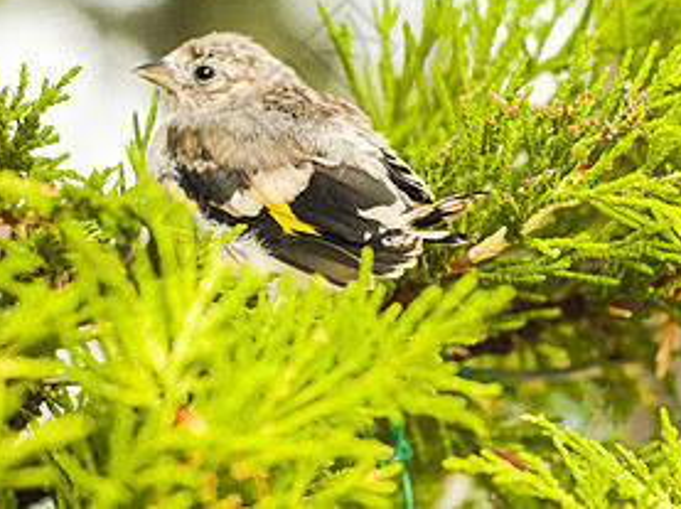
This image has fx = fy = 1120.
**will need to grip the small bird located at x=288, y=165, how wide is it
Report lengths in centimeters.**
Best guess: 5.5 centimeters.

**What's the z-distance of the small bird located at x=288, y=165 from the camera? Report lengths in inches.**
Depth: 12.7 inches.

